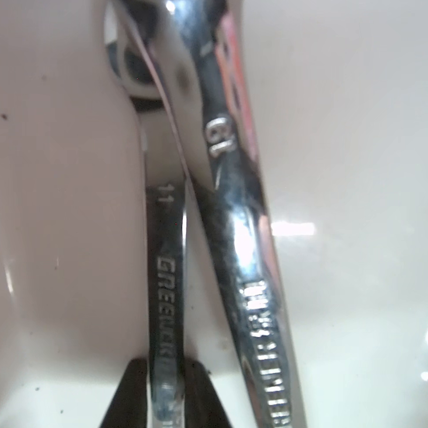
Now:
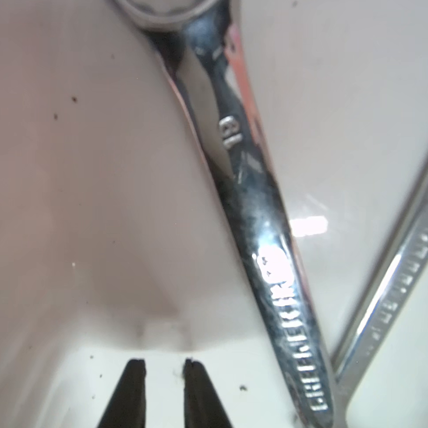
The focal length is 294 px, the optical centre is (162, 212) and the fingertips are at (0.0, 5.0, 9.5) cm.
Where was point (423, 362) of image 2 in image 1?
[393, 390]
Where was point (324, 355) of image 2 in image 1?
[295, 389]
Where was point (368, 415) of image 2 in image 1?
out of view
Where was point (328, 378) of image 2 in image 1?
[297, 414]
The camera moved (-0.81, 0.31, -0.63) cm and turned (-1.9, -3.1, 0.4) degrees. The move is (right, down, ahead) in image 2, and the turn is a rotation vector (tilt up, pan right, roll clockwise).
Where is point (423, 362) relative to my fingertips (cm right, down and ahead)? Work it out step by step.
Same point in image 1: (393, 390)
Lens distortion: small, but non-square pixels can throw off triangulation
Depth ~ 10.5 cm
Right of the camera ~ 9.4 cm
Down from the camera ~ 5.0 cm
From the fingertips = (right, down, depth) - fingertips = (9.4, 5.0, 10.5) - (0.0, 5.0, 9.5) = (9.4, 0.0, 1.0) cm
Between the fingers? no
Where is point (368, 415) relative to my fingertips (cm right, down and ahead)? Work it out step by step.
Same point in image 1: out of view, so can't triangulate
Depth ~ 11.9 cm
Right of the camera ~ 8.3 cm
Down from the camera ~ 7.7 cm
From the fingertips = (right, down, depth) - fingertips = (8.3, 7.7, 11.9) - (0.0, 5.0, 9.5) = (8.3, 2.7, 2.4) cm
Between the fingers? no
